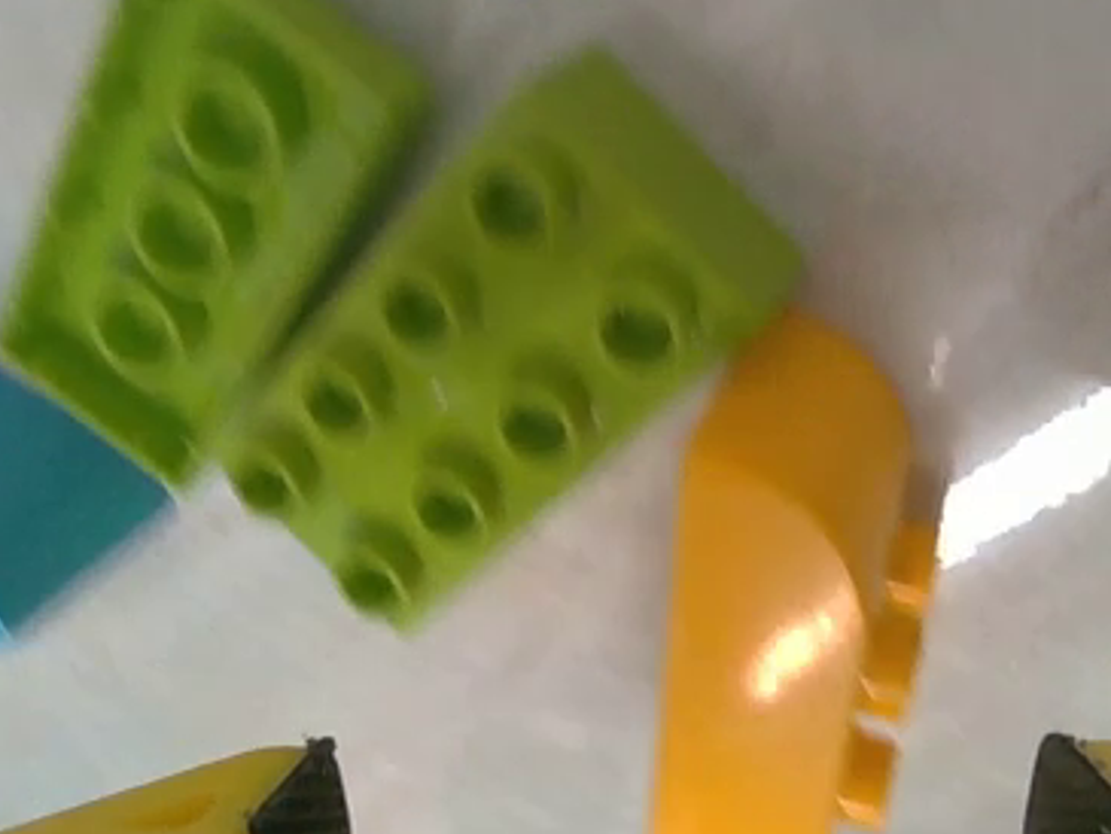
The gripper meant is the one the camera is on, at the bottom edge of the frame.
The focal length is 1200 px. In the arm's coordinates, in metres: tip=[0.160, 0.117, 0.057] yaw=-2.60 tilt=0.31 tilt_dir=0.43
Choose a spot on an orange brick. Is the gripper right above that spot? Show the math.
Orange brick: pixel (777, 628)
Spot straight below the gripper: (747, 651)
Error right in the image ≈ 0.003 m
Error up in the image ≈ 0.003 m
Image right, in the arm's axes = (cos(yaw), sin(yaw)) = (cos(-2.60), sin(-2.60)) = (-0.857, -0.516)
Image up, in the arm's axes = (-sin(yaw), cos(yaw)) = (0.516, -0.857)
Move = error right × image right + error up × image up = 0.003 × (-0.857, -0.516) + 0.003 × (0.516, -0.857) = (-0.001, -0.004) m
Target = tip + move = (0.160, 0.117) + (-0.001, -0.004) = (0.159, 0.113) m
Distance to move = √((-0.001)² + (-0.004)²) = 0.004 m
Lined up (within 0.02 m)? 0.004 < 0.02, so yes
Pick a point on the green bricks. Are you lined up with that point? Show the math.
Green bricks: pixel (512, 366)
Spot straight below the gripper: (747, 651)
Error right in the image ≈ -0.028 m
Error up in the image ≈ 0.020 m
Image right, in the arm's axes = (cos(yaw), sin(yaw)) = (cos(-2.60), sin(-2.60)) = (-0.857, -0.516)
Image up, in the arm's axes = (-sin(yaw), cos(yaw)) = (0.516, -0.857)
Move = error right × image right + error up × image up = -0.028 × (-0.857, -0.516) + 0.020 × (0.516, -0.857) = (0.034, -0.003) m
Target = tip + move = (0.160, 0.117) + (0.034, -0.003) = (0.194, 0.114) m
Distance to move = √(0.034² + (-0.003)²) = 0.034 m
Lined up (within 0.02 m)? 0.034 ≥ 0.02, so no
